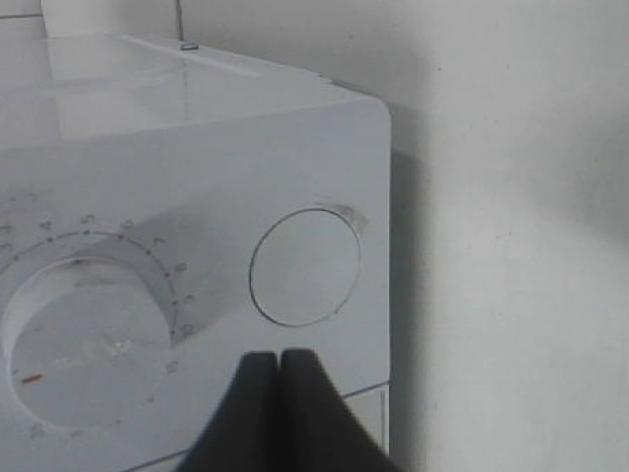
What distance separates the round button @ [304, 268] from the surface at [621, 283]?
7.9 cm.
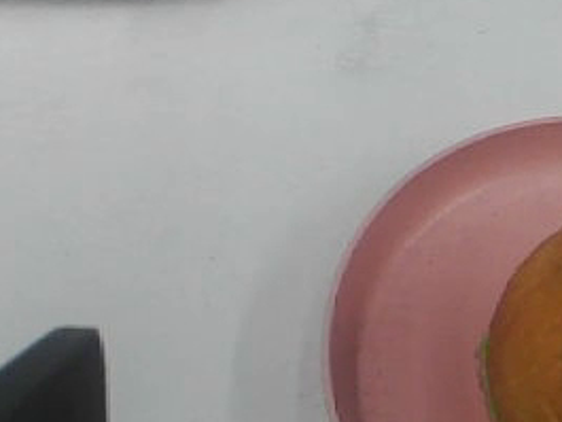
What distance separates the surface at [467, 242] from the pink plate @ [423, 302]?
3.3 cm.
